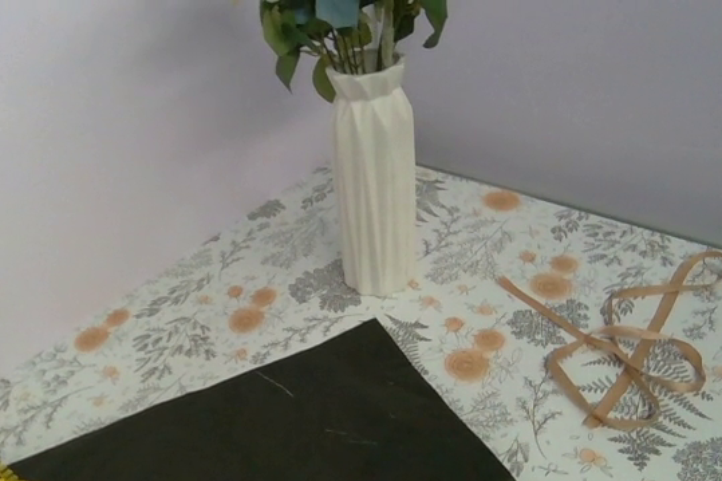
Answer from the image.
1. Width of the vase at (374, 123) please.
7.6 centimeters
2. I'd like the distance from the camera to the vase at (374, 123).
51.2 centimeters
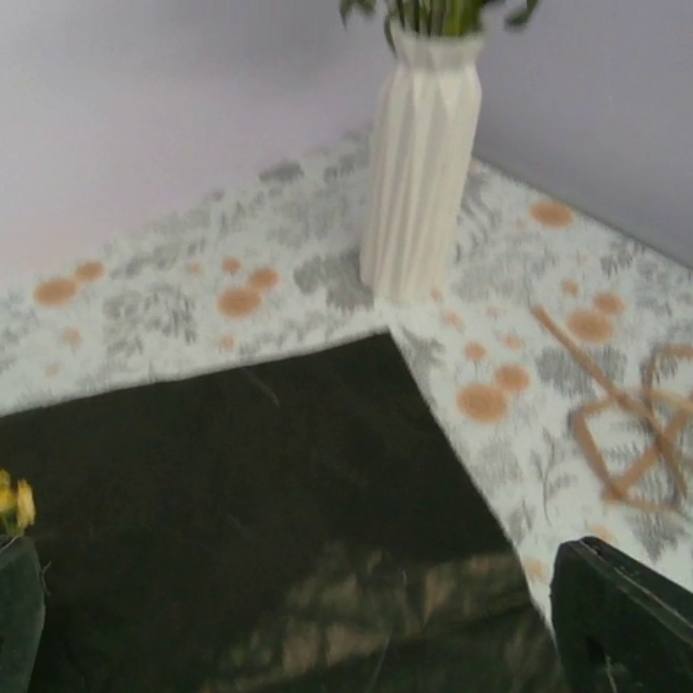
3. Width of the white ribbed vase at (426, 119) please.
7.9 centimeters
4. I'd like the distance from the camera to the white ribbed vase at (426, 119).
46.0 centimeters
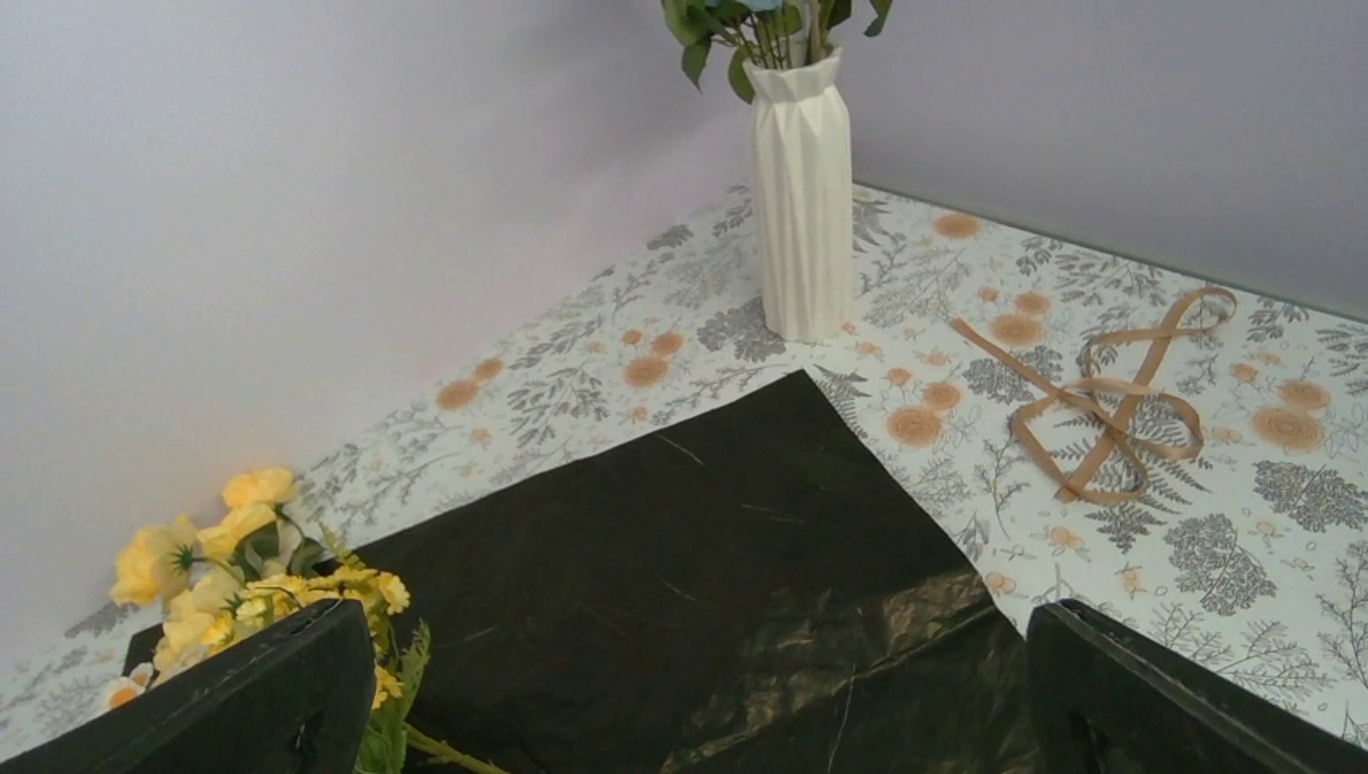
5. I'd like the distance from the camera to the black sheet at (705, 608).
45.4 centimeters
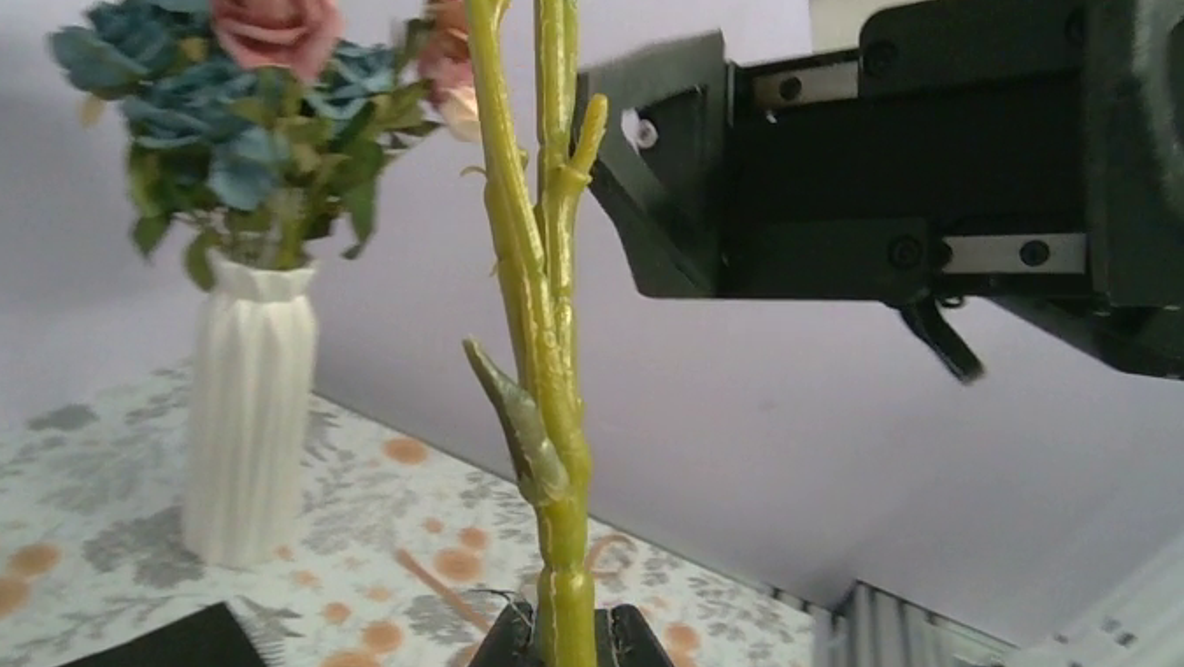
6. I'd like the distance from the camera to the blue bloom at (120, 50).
38.6 centimeters
